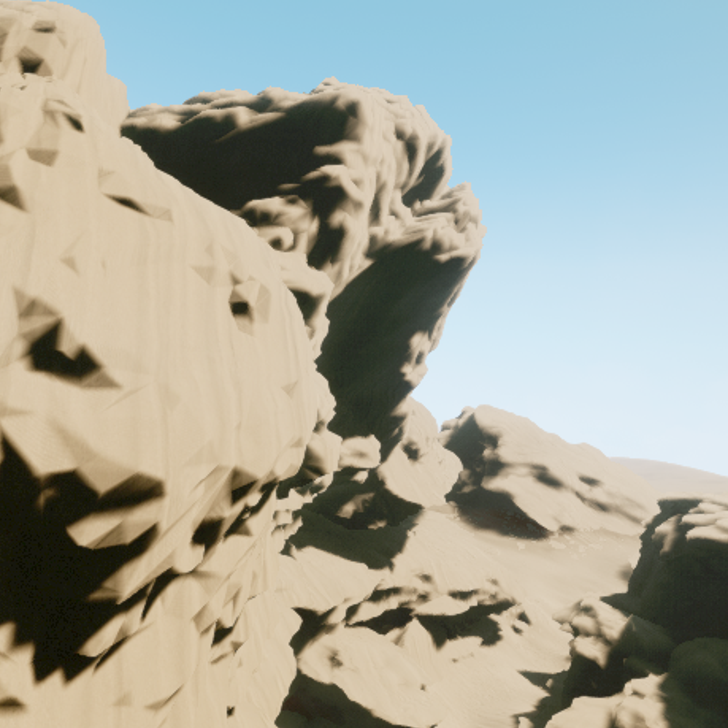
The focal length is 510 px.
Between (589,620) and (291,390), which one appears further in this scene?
(589,620)

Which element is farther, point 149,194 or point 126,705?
point 149,194

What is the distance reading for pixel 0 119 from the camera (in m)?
11.4

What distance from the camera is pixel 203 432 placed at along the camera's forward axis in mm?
11550

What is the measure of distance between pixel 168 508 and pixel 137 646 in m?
3.26

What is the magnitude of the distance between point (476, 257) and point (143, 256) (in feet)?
116

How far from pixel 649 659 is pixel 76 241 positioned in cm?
4544

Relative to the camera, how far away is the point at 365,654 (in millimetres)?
38550

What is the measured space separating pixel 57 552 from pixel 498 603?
54554 millimetres

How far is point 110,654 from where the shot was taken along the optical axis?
10.8 meters

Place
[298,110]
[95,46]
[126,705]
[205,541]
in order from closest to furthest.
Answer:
1. [126,705]
2. [205,541]
3. [95,46]
4. [298,110]

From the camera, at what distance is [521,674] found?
51279mm

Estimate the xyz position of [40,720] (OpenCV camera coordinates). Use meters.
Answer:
(-5.78, 6.28, 9.19)

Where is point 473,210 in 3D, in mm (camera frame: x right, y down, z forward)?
(9071, -13139, 42618)

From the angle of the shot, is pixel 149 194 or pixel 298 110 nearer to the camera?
pixel 149 194

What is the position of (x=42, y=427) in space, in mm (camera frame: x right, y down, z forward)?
(-6199, 1192, 9376)

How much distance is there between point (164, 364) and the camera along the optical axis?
38.6 ft

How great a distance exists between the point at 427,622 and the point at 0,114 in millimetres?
50750

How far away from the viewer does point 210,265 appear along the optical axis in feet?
45.4

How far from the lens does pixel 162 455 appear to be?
1058cm

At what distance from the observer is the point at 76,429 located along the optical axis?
975cm

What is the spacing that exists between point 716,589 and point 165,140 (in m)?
50.1

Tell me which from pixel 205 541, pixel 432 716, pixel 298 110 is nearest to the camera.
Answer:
pixel 205 541
